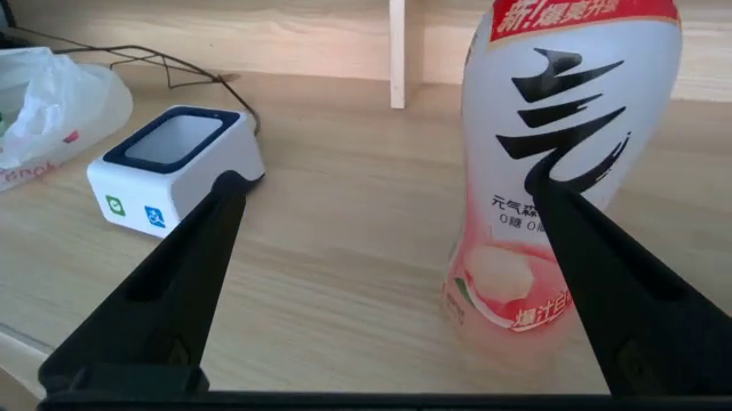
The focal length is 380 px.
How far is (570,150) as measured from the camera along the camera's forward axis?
115 millimetres

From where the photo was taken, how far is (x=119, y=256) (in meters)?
0.297

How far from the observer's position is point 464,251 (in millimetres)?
173

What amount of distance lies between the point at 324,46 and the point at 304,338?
490 millimetres

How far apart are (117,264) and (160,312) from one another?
0.266 metres

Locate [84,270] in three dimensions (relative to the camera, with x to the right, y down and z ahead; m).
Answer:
(-0.216, 0.050, 0.287)

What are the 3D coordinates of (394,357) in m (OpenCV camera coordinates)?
(0.017, 0.087, 0.214)

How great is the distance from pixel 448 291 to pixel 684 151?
320 mm

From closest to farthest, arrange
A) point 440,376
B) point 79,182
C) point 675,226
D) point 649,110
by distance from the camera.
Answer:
point 649,110 < point 440,376 < point 675,226 < point 79,182

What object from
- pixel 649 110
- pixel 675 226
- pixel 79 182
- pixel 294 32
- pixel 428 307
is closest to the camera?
pixel 649 110

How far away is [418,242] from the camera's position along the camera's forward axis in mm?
286

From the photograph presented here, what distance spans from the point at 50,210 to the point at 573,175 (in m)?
0.435

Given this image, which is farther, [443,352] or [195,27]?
[195,27]

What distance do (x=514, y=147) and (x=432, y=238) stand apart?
0.569 ft

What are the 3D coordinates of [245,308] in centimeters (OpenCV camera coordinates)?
(-7.9, 6.9, 24.9)

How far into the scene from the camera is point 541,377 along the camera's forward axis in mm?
199

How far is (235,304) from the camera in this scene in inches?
9.94

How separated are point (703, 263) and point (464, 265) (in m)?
0.200

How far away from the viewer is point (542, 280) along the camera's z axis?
153 mm

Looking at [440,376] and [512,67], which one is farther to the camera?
[440,376]

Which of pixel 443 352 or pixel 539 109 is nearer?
pixel 539 109

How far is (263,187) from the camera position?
362 mm

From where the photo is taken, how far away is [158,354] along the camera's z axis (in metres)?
0.070
